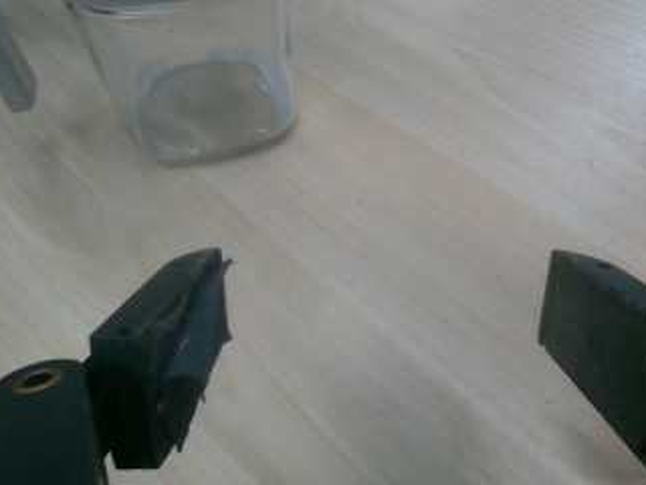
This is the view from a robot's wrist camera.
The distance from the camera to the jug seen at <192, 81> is 8.7 inches.
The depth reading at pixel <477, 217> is 6.7 inches.
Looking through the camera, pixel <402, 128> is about 7.8 inches away.
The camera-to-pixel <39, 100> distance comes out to 8.5 inches.
